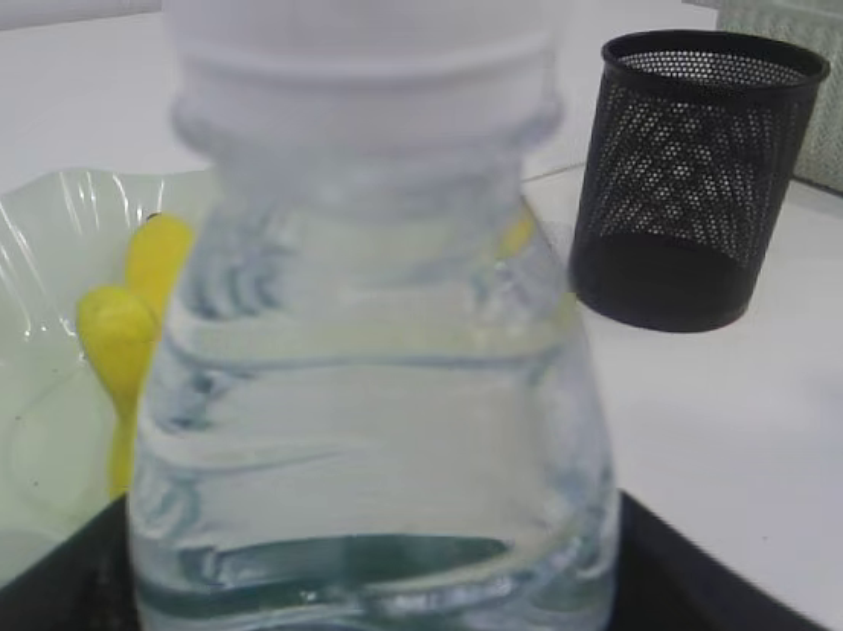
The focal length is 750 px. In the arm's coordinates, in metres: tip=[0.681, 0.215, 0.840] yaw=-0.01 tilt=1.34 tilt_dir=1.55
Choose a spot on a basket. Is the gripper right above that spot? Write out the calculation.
Basket: pixel (811, 23)
Where the gripper would land: below the image
Offset right in the image ≈ 0.238 m
Offset up in the image ≈ 0.347 m
Image right, in the arm's axes = (cos(yaw), sin(yaw)) = (cos(-0.01), sin(-0.01)) = (1.000, -0.010)
Image up, in the arm's axes = (-sin(yaw), cos(yaw)) = (0.010, 1.000)
Move = offset right × image right + offset up × image up = 0.238 × (1.000, -0.010) + 0.347 × (0.010, 1.000) = (0.241, 0.345) m
New position = tip + move = (0.681, 0.215) + (0.241, 0.345) = (0.922, 0.560) m
Distance to move = √(0.241² + 0.345²) = 0.421 m
Lined up (within 0.02 m)? 0.421 ≥ 0.02, so no
